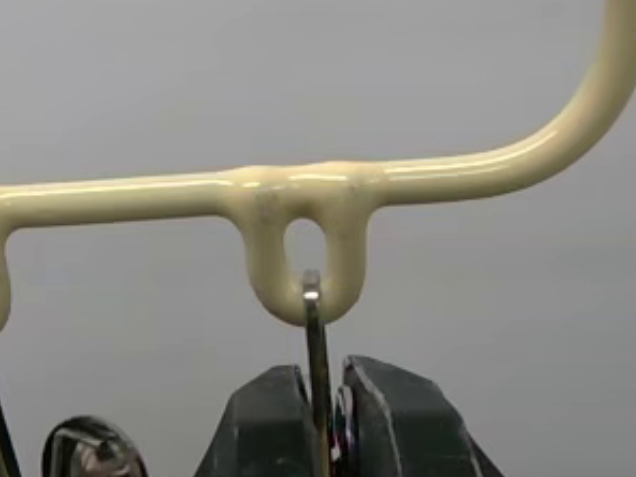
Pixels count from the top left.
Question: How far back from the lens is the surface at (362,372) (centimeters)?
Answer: 9.4 cm.

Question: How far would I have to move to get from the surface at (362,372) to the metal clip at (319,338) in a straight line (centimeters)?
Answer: 1.7 cm.

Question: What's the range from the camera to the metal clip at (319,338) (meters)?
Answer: 0.110 m.

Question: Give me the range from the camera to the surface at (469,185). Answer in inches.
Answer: 4.2 in.

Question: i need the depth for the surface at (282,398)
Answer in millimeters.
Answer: 86 mm.

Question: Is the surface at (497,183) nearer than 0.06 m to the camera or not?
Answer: No.

